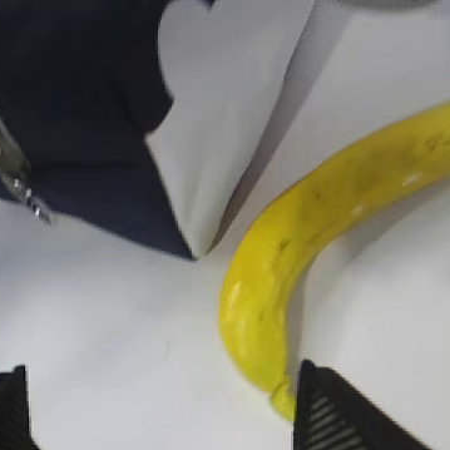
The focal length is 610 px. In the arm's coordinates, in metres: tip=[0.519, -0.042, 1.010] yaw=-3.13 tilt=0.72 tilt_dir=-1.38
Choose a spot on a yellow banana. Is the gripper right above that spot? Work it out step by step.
Yellow banana: pixel (435, 143)
Spot straight below the gripper: (214, 434)
Gap right in the image ≈ 0.115 m
Gap up in the image ≈ 0.136 m
Image right, in the arm's axes = (cos(yaw), sin(yaw)) = (cos(-3.13), sin(-3.13)) = (-1.000, -0.012)
Image up, in the arm's axes = (-sin(yaw), cos(yaw)) = (0.012, -1.000)
Move = gap right × image right + gap up × image up = 0.115 × (-1.000, -0.012) + 0.136 × (0.012, -1.000) = (-0.113, -0.137) m
Target = tip + move = (0.519, -0.042) + (-0.113, -0.137) = (0.406, -0.179) m
Length of the move = √((-0.113)² + (-0.137)²) = 0.178 m
Lined up (within 0.02 m)? 0.178 ≥ 0.02, so no
